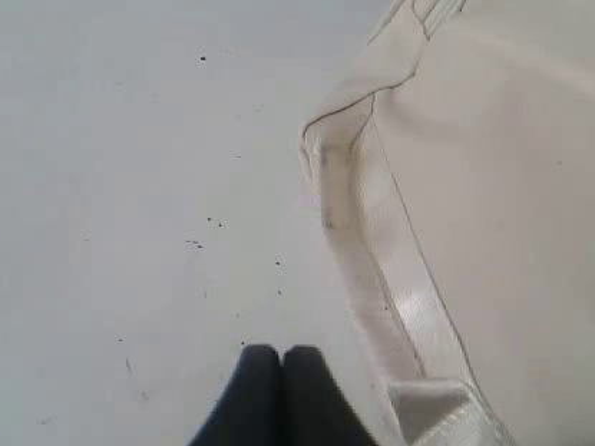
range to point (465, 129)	28 cm
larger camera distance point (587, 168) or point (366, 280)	Point (366, 280)
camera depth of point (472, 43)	30 cm
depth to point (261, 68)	42 cm
